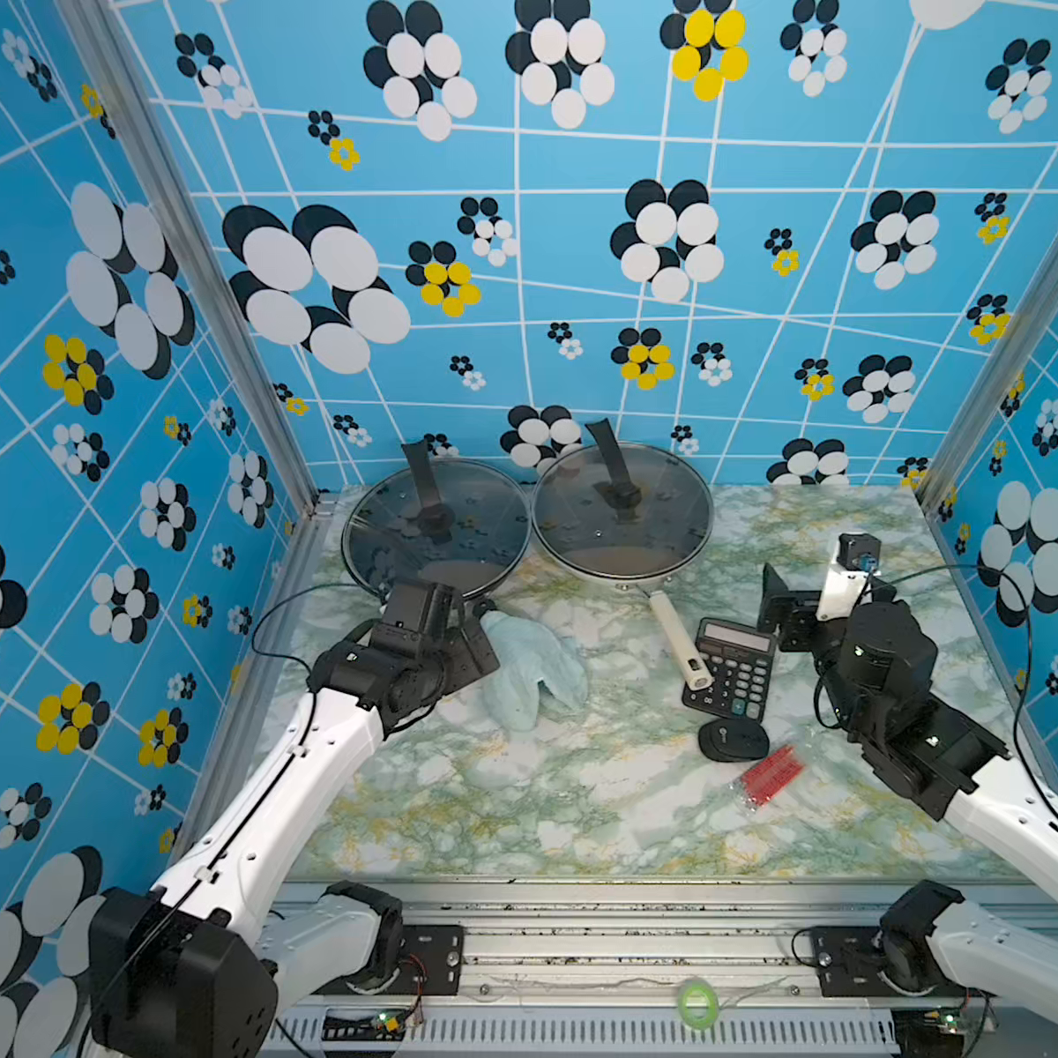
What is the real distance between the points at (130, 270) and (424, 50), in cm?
43.7
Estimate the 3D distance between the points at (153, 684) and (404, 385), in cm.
57.9
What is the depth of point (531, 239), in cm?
91.0
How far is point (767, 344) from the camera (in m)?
1.033
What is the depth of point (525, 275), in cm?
94.4
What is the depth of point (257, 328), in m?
0.996
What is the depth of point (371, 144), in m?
0.810
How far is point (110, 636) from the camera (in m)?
0.764
